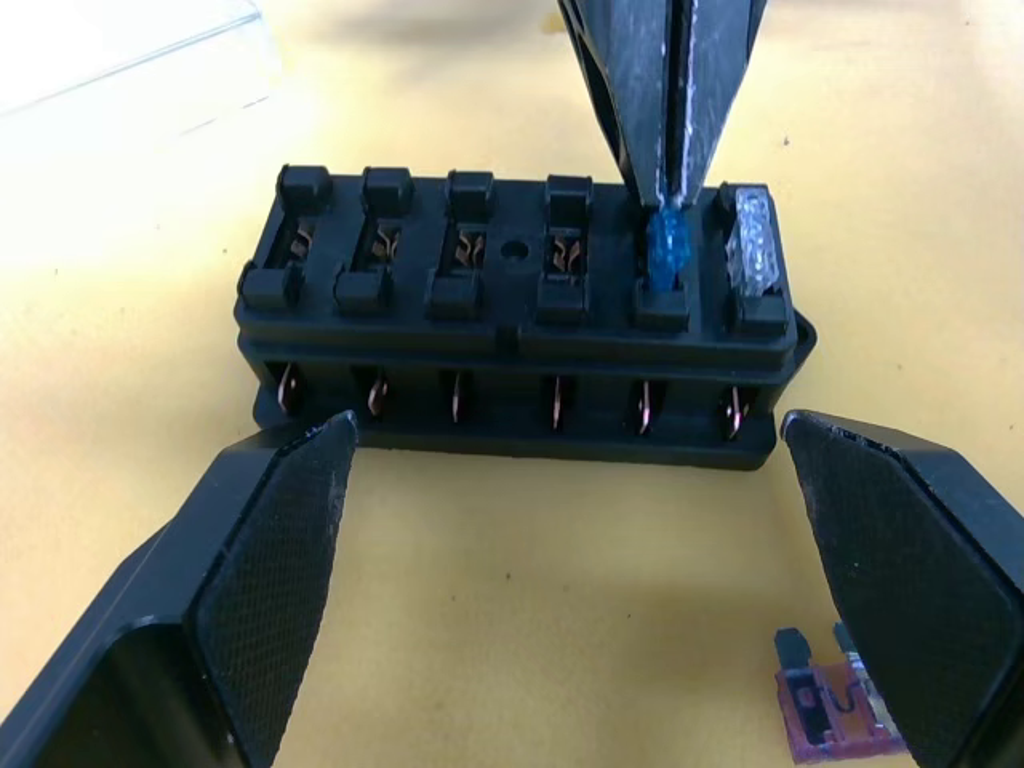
**Question:** From the camera's view, does putting your hand on the right side of the blue fuse at x=669, y=252 and pushing move the blue fuse at x=669, y=252 toward the purple fuse at x=837, y=719?
**Answer:** No

**Question:** To set a cup at the far left of the pair in the image, next to which object should it go, the purple fuse at x=837, y=719 or the blue fuse at x=669, y=252?
**Answer:** The blue fuse

